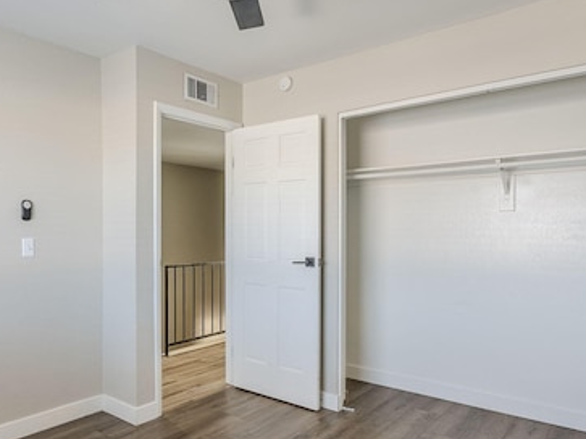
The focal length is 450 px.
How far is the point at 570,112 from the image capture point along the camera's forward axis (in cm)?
323

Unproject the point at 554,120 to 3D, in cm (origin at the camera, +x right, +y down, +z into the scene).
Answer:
(170, -65, 328)

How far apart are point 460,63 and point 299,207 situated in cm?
140

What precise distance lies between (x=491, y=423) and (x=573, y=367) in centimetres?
65

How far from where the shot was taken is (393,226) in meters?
3.90

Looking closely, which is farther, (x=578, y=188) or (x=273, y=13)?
(x=578, y=188)

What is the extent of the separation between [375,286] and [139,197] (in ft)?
7.01

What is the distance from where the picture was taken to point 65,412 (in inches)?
115

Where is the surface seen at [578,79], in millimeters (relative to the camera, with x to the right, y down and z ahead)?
(1792, -883, 3186)

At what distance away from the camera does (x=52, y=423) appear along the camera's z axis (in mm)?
2838

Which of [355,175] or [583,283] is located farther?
[355,175]

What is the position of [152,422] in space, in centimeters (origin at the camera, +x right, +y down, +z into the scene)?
(-99, 142, 300)

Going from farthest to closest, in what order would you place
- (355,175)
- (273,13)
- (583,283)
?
1. (355,175)
2. (583,283)
3. (273,13)

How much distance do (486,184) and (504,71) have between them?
882 millimetres

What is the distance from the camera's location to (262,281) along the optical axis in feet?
11.9

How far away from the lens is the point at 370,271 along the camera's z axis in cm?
402

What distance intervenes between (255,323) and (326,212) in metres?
1.08

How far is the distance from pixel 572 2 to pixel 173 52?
2.42 meters

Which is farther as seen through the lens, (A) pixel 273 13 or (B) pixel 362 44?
(B) pixel 362 44

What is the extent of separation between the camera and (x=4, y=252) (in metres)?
2.63

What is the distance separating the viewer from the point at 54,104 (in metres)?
2.96

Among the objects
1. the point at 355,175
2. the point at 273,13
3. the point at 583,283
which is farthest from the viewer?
the point at 355,175

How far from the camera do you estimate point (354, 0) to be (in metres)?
2.63
